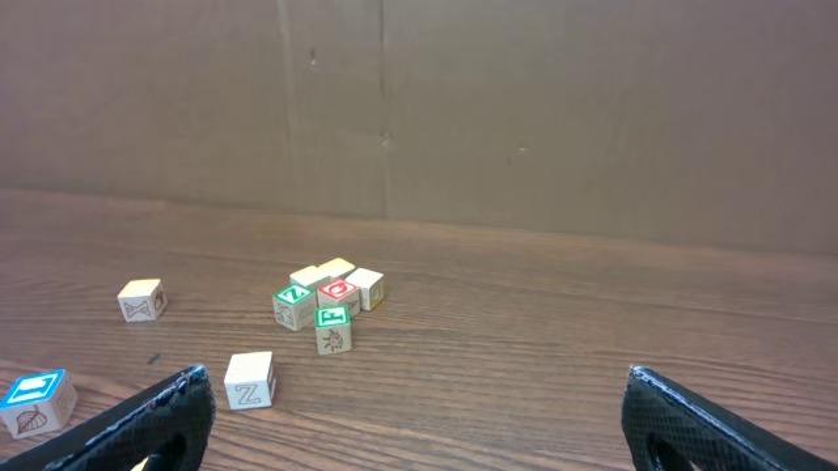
- Which way is the whitish block from the fingertips, left or right, and how far?
(a) 122 mm left (b) 122 mm right
- a
- What's the camera depth reading for the whitish block?
(a) 160 mm (b) 607 mm (c) 312 mm
- c
